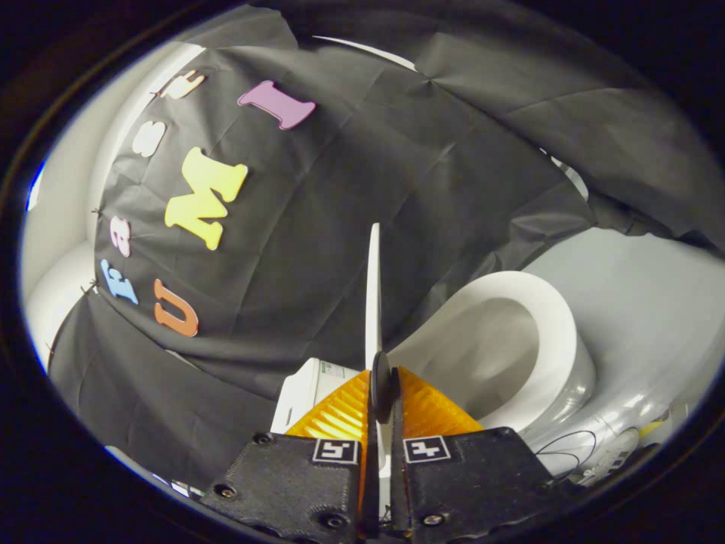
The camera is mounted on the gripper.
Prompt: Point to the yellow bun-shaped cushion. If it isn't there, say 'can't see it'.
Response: can't see it

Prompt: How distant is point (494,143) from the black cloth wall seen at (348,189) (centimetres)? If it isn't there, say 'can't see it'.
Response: Roughly 58.3 centimetres.

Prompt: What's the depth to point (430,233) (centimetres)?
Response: Estimated at 100.1 centimetres.

